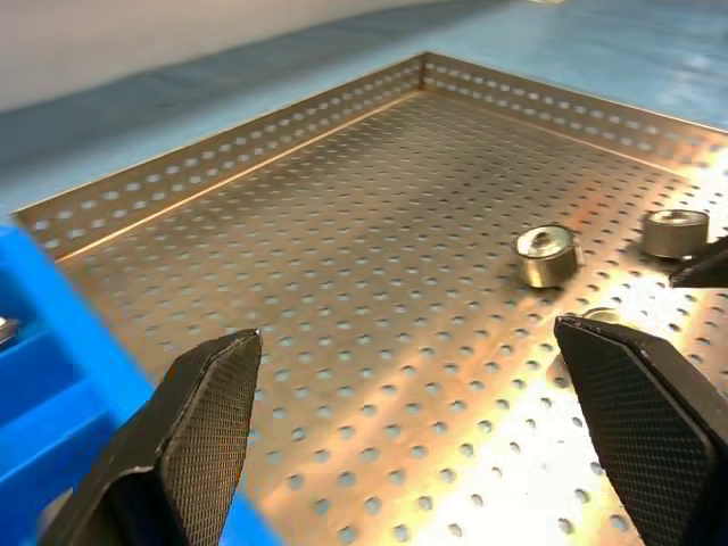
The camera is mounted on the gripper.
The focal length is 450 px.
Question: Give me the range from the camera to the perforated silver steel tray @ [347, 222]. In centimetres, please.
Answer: 33 centimetres

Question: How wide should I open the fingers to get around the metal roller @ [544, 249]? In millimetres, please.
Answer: 32 millimetres

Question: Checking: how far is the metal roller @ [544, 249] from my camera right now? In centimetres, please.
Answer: 28 centimetres

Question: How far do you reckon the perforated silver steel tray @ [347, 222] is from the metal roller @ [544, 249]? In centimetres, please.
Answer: 14 centimetres

